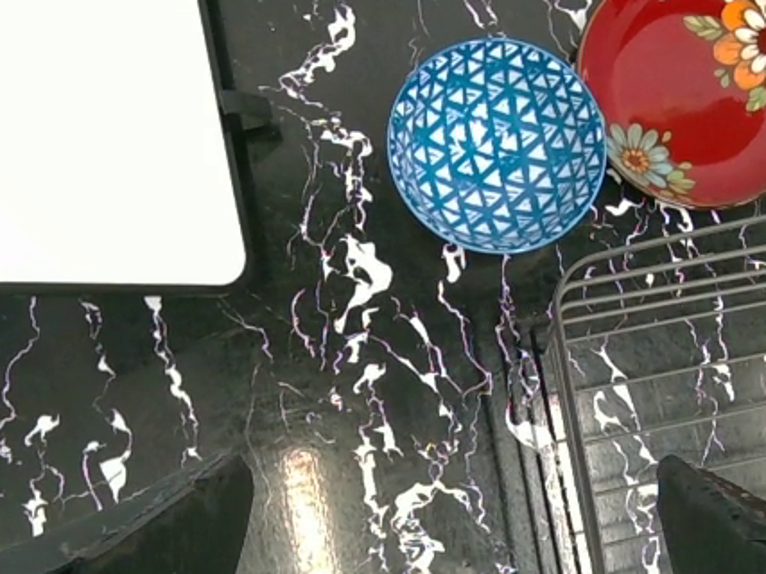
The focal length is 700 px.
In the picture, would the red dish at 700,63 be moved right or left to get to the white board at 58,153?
Left
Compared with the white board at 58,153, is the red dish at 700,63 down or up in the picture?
Up
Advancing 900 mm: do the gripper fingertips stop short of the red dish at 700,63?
No
